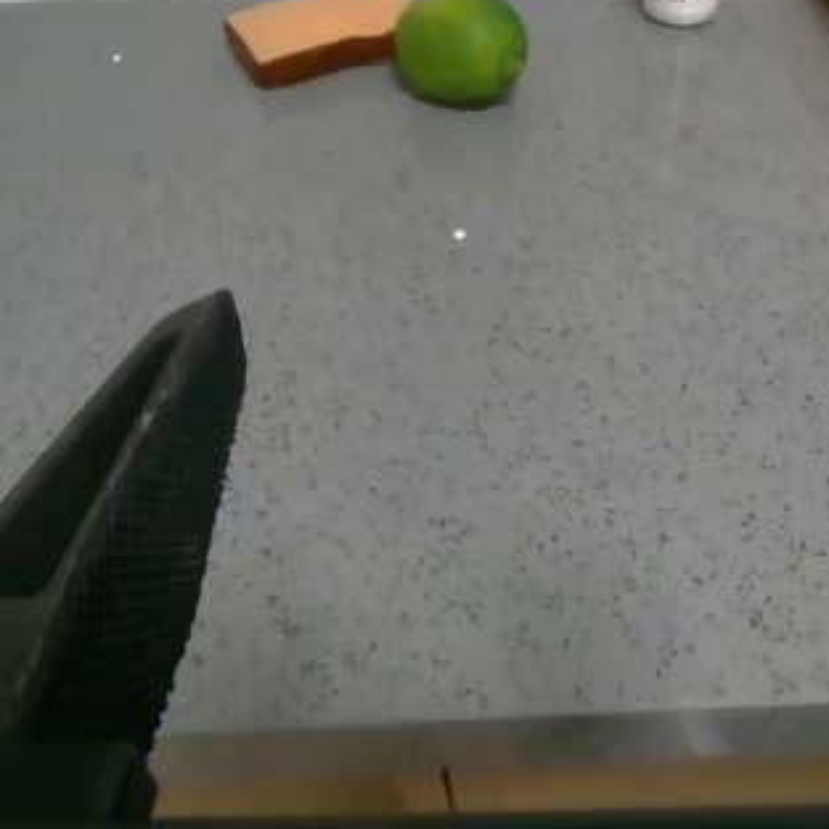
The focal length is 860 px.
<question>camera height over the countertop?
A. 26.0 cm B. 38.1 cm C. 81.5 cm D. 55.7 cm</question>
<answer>A</answer>
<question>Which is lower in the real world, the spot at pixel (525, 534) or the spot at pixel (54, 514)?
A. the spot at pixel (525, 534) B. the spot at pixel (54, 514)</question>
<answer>A</answer>
